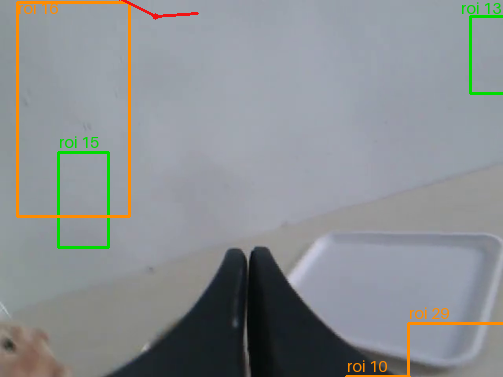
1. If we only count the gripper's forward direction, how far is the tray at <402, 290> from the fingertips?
That'd be 278 mm.
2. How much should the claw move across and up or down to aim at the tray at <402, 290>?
183 mm to the right and 219 mm down, roughly.
